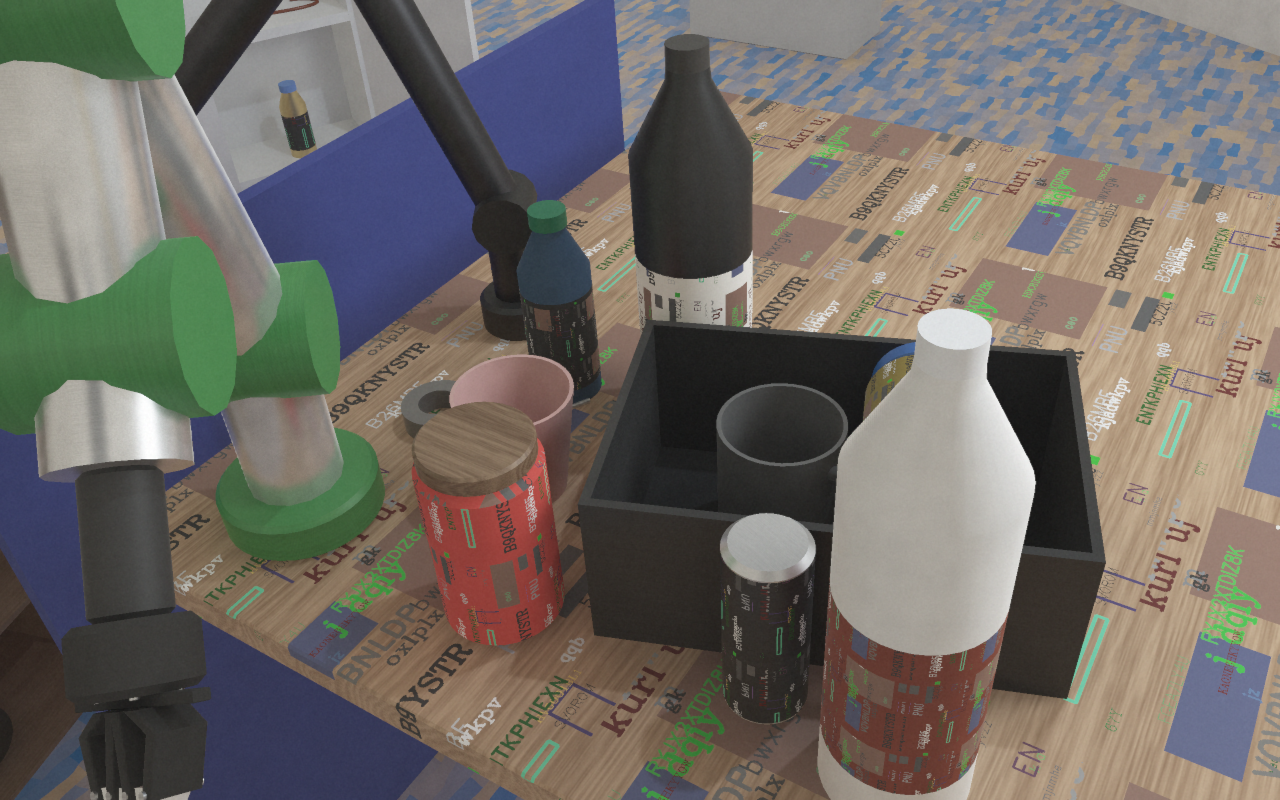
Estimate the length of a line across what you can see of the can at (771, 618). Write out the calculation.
True span ~ 5.1 cm
Edges: (721, 618), (811, 618)
Span in pixels = 811 - 721 = 90 px
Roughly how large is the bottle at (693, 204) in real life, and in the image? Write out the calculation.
True span ~ 20.3 cm
Edges: (682, 34), (701, 323)
Span in pixels = sqrt((701 - 682)**2 + (323 - 34)**2) = 290 px
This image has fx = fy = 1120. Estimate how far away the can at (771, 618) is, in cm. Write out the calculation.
Depth = focal length * true span / span in pixels = 1120 * 5.1 / 90 = 63.5 cm
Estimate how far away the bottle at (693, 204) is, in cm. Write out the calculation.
Depth = focal length * true span / span in pixels = 1120 * 20.3 / 290 = 78.4 cm
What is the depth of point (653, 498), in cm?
84.2
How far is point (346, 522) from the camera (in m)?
0.814
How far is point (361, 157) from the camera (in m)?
1.163
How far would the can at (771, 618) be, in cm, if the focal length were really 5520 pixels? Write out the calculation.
Depth = focal length * true span / span in pixels = 5520 * 5.1 / 90 = 312.8 cm
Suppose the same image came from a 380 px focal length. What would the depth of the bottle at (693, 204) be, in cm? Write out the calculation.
Depth = focal length * true span / span in pixels = 380 * 20.3 / 290 = 26.6 cm
